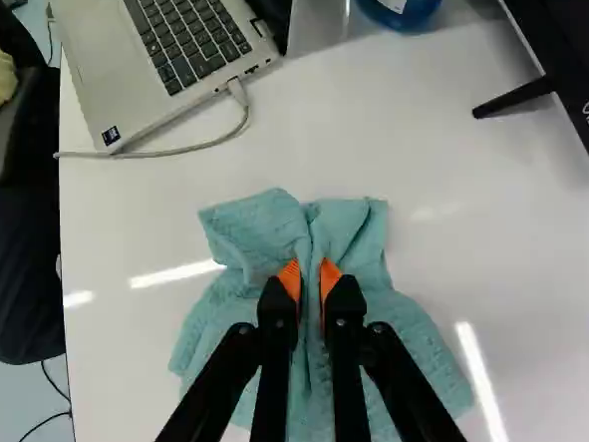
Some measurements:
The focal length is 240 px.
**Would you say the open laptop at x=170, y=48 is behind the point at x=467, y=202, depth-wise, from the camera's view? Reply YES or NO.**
YES

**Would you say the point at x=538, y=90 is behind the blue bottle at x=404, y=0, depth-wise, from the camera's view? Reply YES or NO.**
NO

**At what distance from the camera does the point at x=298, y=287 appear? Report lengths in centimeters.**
15 cm

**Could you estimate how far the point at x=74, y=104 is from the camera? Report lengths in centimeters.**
29 cm

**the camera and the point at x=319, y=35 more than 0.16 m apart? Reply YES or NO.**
YES

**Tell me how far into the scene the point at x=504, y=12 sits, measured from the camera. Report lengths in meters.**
0.25 m

